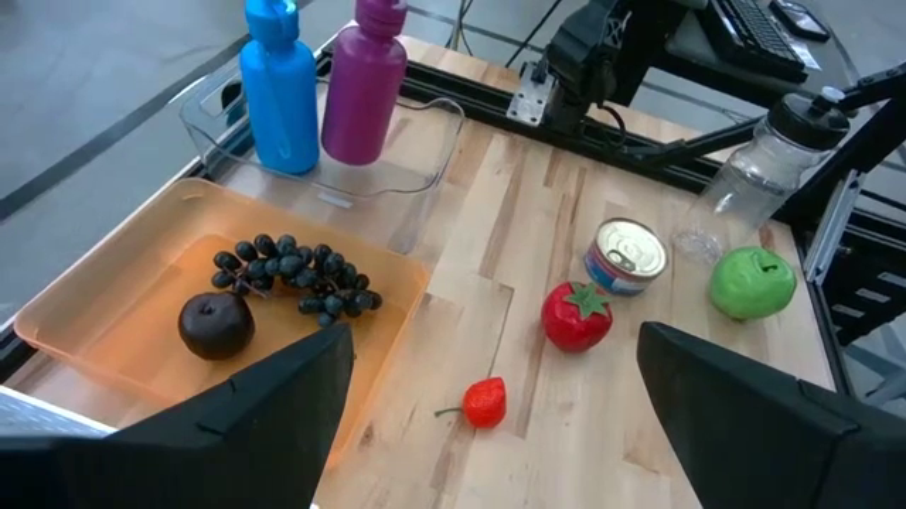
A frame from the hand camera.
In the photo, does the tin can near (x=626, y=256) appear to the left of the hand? No.
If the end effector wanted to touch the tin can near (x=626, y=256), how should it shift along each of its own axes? 17.4 cm right, 11.4 cm down and 37.7 cm forward.
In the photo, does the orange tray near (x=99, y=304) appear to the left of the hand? Yes.
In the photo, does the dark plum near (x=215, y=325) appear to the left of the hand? Yes.
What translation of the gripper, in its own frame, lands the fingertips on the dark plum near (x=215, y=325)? 20.1 cm left, 11.7 cm down and 22.2 cm forward.
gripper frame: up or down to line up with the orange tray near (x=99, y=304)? Down.
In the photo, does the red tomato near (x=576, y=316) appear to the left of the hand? No.
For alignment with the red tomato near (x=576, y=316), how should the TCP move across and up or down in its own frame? 9.9 cm right and 13.7 cm down.
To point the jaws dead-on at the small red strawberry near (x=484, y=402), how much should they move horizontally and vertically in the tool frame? 1.2 cm right and 18.4 cm down.
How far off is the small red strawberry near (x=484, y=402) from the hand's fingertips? 28.5 cm.
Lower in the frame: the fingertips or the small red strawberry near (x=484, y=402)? The small red strawberry near (x=484, y=402).
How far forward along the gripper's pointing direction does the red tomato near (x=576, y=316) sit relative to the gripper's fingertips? 28.1 cm.
